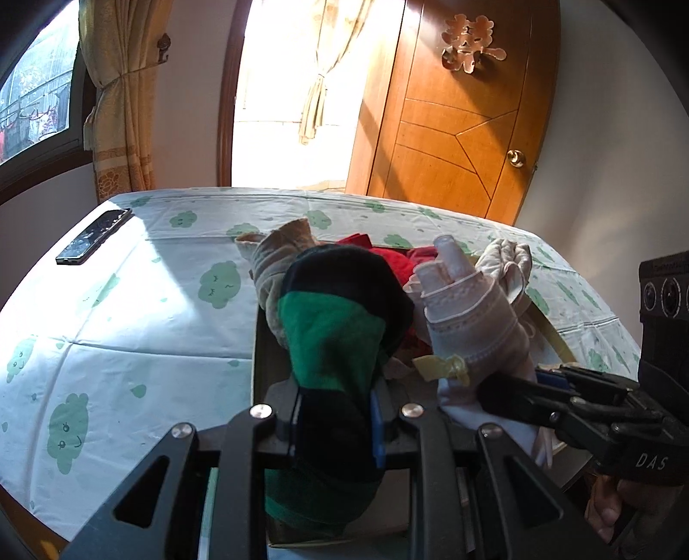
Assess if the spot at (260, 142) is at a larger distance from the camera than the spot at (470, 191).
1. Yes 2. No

1

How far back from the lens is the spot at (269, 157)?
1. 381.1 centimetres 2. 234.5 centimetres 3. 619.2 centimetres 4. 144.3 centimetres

2

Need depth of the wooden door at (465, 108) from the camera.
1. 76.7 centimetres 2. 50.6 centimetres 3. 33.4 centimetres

1

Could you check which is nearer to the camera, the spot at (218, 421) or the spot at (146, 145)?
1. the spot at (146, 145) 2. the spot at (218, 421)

2

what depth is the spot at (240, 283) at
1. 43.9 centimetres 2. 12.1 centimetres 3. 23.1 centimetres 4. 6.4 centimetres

3

